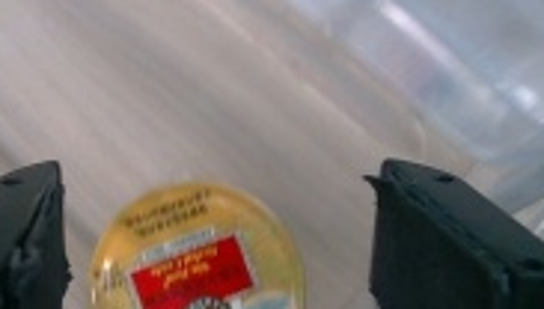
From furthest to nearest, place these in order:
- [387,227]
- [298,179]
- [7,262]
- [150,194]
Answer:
[298,179] → [150,194] → [387,227] → [7,262]

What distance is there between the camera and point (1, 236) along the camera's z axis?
77mm

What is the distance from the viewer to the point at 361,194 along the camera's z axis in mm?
236

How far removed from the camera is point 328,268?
0.23m

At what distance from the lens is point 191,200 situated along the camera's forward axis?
0.676 ft

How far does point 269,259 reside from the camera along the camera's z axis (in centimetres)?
20.4

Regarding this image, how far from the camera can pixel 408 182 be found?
0.327 feet

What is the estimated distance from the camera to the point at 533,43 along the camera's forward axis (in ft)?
0.82

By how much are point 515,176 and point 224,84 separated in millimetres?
107

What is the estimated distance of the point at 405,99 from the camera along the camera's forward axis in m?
0.24

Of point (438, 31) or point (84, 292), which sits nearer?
point (84, 292)

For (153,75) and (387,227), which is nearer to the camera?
(387,227)

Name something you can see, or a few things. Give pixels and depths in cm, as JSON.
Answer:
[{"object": "cup", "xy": [200, 295], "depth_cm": 20.1}]

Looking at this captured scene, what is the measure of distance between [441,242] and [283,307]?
0.12m

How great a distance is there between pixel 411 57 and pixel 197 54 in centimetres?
7.8

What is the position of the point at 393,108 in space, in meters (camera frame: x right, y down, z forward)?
(0.042, -0.016, 0.242)

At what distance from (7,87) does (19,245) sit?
17.5 centimetres

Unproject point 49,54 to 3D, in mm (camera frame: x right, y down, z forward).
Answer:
(-85, -38, 237)
